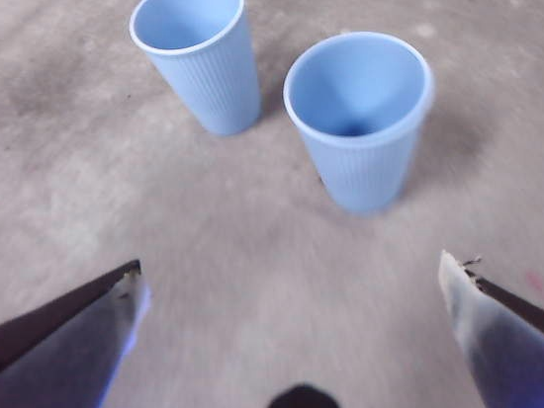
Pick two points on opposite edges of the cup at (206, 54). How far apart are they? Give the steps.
True size ≈ 7.1 cm
Edge pixels: (154, 64), (252, 47)
Size in pixels = √((252 - 154)² + (64 - 47)²) = 99 px
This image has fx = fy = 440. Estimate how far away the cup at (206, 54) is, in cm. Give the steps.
Depth = focal length × true size / size in pixels = 440 × 7.1 / 99 = 31.6 cm
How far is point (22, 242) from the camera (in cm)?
36.4
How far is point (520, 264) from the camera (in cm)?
28.9
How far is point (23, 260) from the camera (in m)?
0.355
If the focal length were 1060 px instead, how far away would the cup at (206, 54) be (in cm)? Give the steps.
Depth = focal length × true size / size in pixels = 1060 × 7.1 / 99 = 76.0 cm
